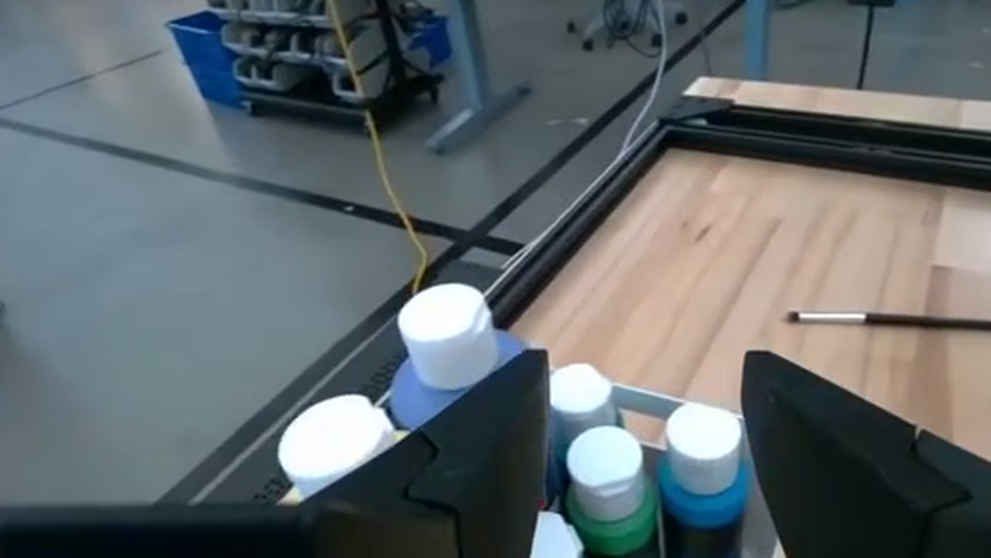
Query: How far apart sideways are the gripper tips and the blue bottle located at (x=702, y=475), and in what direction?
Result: Right: 3 cm
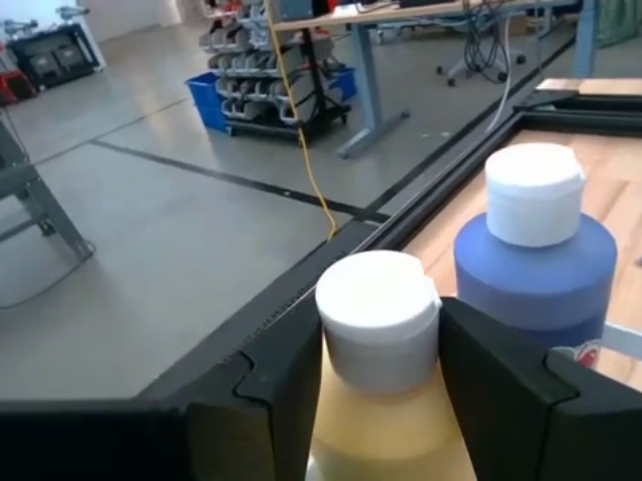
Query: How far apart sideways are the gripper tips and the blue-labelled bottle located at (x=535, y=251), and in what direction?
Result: Right: 5 cm
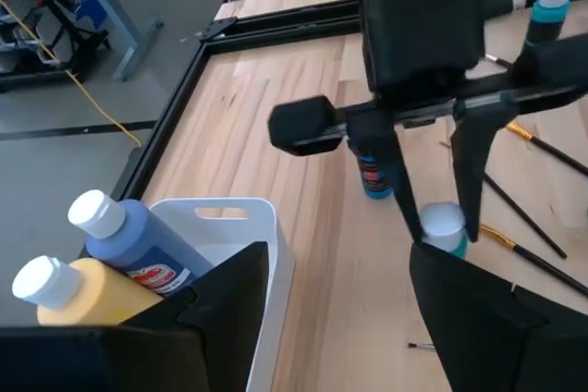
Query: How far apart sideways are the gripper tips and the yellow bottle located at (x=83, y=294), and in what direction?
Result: Left: 16 cm
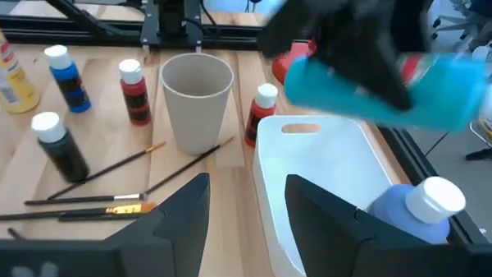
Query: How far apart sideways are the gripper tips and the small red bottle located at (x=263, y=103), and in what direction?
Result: Right: 4 cm
